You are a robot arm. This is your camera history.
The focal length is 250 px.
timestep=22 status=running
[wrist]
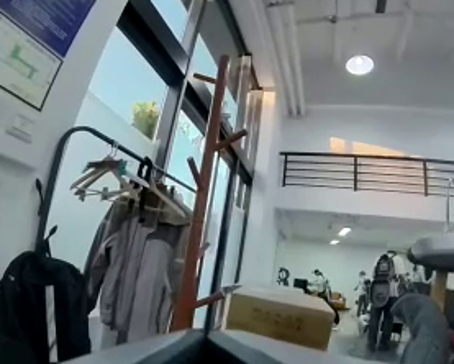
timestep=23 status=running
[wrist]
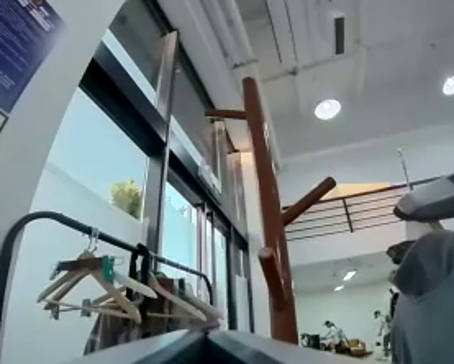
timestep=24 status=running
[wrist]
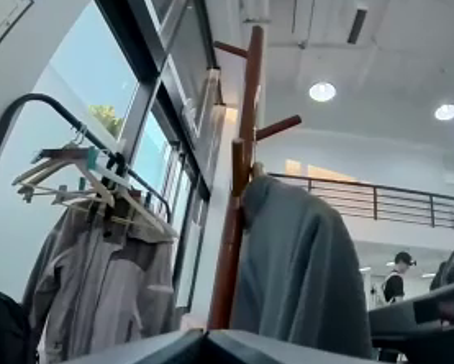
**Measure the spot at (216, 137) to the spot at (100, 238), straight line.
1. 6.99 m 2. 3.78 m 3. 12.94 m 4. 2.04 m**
2. 3.78 m

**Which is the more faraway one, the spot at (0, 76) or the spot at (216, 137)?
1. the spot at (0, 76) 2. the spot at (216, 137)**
2. the spot at (216, 137)

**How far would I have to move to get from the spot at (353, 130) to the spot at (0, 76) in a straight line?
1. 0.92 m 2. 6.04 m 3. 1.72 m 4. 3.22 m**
2. 6.04 m

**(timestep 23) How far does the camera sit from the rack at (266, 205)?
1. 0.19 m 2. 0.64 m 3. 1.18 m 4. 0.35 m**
4. 0.35 m

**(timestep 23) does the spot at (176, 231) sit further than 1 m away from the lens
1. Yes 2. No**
1. Yes

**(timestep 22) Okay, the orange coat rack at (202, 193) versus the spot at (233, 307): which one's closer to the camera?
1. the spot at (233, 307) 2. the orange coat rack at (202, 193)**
2. the orange coat rack at (202, 193)

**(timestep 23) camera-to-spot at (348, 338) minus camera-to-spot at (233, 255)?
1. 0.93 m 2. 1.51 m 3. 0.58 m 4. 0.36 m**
1. 0.93 m

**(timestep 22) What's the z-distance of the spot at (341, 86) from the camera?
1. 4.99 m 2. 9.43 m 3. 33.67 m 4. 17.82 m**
1. 4.99 m

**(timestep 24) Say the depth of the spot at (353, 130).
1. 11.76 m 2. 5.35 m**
2. 5.35 m

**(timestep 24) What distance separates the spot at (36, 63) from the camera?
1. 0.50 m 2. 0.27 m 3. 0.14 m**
1. 0.50 m

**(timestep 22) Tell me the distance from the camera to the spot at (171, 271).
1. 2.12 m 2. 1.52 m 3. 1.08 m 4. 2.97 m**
3. 1.08 m

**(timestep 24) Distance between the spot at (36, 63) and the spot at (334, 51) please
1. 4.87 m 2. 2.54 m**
1. 4.87 m

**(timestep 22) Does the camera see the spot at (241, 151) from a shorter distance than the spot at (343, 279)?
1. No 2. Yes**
2. Yes

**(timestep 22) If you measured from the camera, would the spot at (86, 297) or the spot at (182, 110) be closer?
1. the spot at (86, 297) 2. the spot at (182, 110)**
1. the spot at (86, 297)

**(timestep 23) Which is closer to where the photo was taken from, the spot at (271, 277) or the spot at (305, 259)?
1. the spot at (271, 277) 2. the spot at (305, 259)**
1. the spot at (271, 277)

